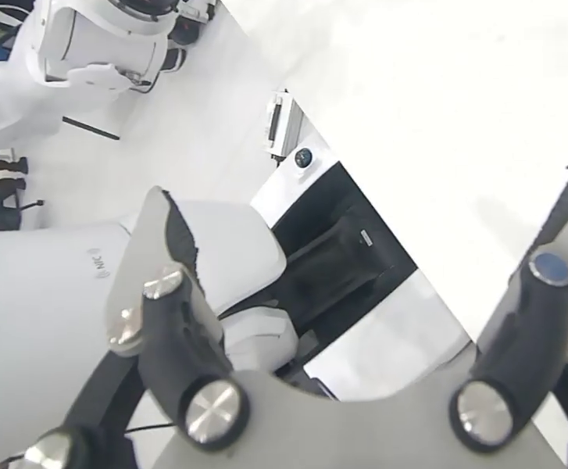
Operator: whats closer to the camera the spot at (63, 404) or the spot at (344, 351)
A: the spot at (63, 404)
B: the spot at (344, 351)
Robot: A
Operator: whats closer to the camera the spot at (515, 12) or the spot at (230, 104)
A: the spot at (230, 104)
B: the spot at (515, 12)
Robot: B
Operator: whats closer to the camera the spot at (167, 110) or the spot at (206, 69)
A: the spot at (206, 69)
B: the spot at (167, 110)
Robot: A
